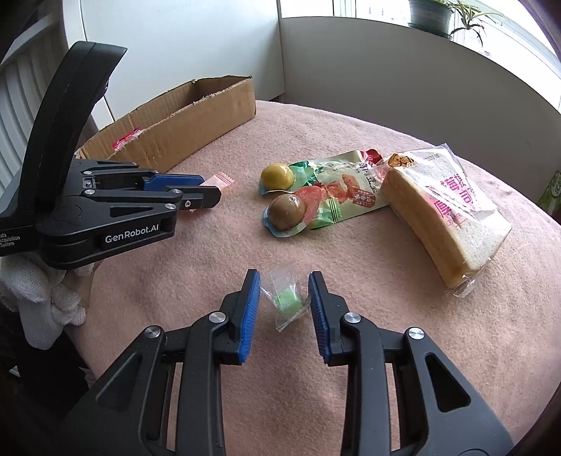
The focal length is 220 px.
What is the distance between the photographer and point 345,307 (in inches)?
3.37

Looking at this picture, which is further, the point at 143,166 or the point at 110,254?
the point at 143,166

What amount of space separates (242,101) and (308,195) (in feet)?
0.607

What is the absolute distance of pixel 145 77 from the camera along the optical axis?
30.7 centimetres

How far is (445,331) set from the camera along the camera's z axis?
9.6 cm

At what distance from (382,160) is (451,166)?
69 mm

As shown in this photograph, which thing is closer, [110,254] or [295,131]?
[110,254]

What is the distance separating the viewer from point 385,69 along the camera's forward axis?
0.476 m

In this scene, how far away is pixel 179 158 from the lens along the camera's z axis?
228 millimetres

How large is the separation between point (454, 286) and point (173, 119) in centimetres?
28.7

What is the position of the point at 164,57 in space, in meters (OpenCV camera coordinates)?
(-0.254, -0.355, 0.315)

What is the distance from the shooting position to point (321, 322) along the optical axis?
0.260 ft

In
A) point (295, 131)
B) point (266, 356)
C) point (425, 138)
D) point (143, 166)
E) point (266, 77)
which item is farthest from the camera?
point (266, 77)

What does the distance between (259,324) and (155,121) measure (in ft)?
1.202

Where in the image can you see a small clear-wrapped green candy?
(288,300)

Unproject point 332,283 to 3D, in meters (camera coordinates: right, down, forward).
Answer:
(0.032, 0.039, 0.130)

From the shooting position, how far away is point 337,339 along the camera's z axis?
6.9 cm

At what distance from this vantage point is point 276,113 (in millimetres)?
294
